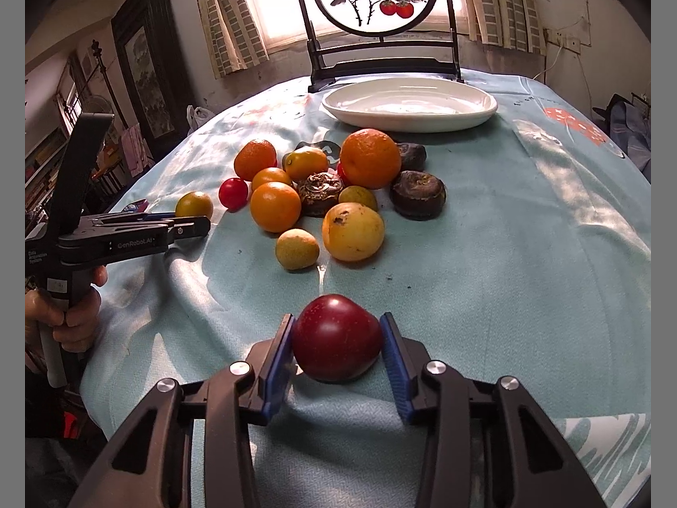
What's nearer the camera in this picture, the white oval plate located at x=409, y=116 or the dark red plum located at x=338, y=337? The dark red plum, it seems.
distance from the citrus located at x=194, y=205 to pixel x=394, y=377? Roughly 218 millimetres in a straight line.
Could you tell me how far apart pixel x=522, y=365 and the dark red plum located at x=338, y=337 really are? It comes to 93 millimetres.
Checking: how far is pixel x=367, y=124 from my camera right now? Close to 261 millimetres.
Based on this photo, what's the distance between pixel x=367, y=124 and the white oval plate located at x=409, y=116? I get 55 millimetres.
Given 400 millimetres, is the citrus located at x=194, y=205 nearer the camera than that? yep
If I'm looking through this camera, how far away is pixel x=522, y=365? Roughly 90 millimetres.
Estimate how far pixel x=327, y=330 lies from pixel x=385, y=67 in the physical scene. They're about 619 millimetres apart.
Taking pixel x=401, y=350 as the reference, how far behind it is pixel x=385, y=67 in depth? 389 millimetres more distance.
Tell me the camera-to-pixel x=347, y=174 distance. Roughly 180 millimetres from the viewpoint.
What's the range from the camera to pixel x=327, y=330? About 96 millimetres.
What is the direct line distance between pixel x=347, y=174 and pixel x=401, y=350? About 133 millimetres apart.
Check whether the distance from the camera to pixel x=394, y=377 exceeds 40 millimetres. yep
